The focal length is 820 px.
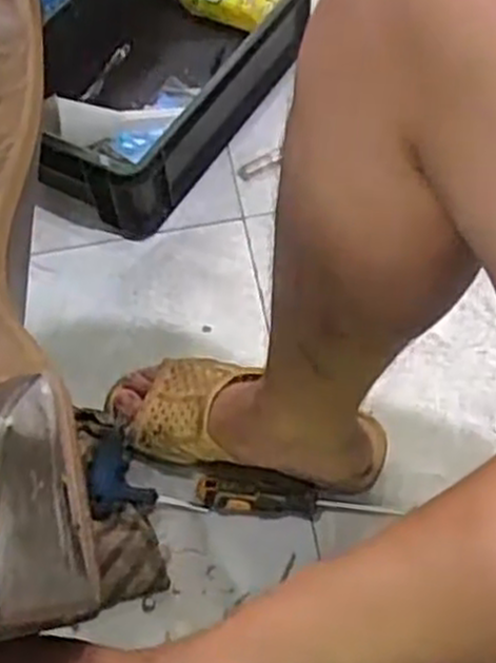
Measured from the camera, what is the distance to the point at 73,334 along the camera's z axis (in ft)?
2.966

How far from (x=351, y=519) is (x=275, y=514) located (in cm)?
6.9

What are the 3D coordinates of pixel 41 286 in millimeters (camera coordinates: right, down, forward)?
(-234, -52, 929)

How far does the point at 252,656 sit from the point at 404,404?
526 mm

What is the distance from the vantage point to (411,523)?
359 millimetres

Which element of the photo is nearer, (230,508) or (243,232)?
(230,508)

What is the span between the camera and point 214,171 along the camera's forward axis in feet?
3.334

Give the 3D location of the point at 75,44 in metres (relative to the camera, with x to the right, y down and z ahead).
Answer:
(-0.238, -0.394, 1.094)

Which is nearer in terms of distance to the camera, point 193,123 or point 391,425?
point 391,425

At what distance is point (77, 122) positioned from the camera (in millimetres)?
999

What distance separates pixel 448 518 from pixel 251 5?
0.941 m

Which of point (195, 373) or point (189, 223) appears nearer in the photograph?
point (195, 373)

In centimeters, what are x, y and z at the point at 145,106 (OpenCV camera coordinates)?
(-13.5, -29.5, 105.7)

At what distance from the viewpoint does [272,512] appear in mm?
772

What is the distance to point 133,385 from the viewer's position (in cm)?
82.2

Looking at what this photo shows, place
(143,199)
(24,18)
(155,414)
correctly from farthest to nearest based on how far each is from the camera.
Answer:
(143,199)
(155,414)
(24,18)

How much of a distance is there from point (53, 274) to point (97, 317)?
81mm

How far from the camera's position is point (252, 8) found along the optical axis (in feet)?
3.695

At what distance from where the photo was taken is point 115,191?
0.900 metres

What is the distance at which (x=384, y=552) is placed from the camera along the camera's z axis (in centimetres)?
35.3

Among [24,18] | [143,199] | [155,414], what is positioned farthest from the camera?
[143,199]

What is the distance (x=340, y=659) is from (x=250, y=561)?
1.393 feet

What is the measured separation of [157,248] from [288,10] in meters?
0.347
